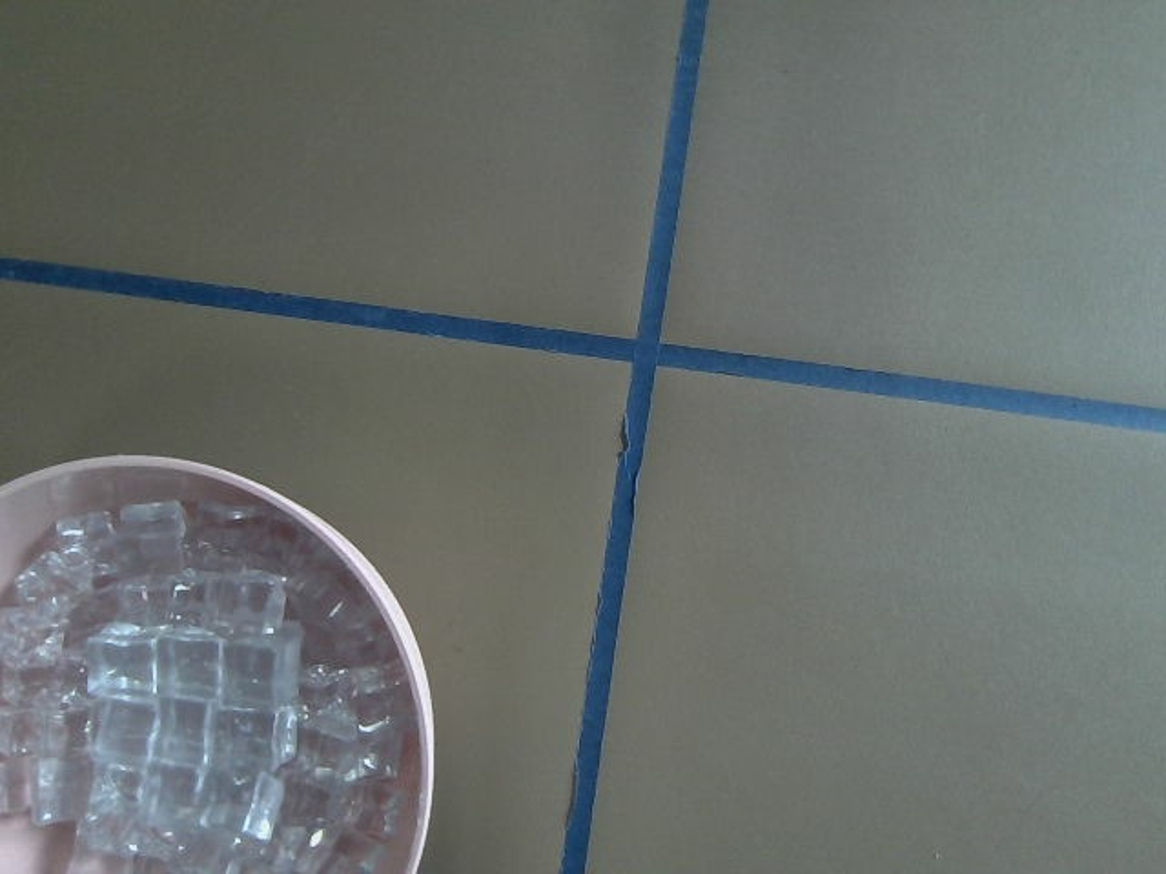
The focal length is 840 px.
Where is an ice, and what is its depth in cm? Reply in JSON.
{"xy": [119, 654], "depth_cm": 31.2}
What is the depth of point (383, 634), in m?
0.32
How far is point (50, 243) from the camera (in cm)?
38.3
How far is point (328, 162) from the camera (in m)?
0.38
